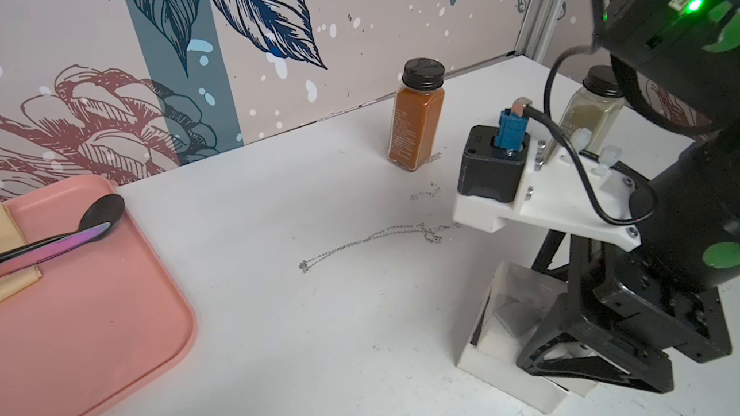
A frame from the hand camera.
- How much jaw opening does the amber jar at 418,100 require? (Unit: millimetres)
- approx. 49mm
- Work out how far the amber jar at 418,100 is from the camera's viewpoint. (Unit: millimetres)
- approx. 405mm
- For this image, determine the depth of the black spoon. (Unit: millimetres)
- approx. 387mm
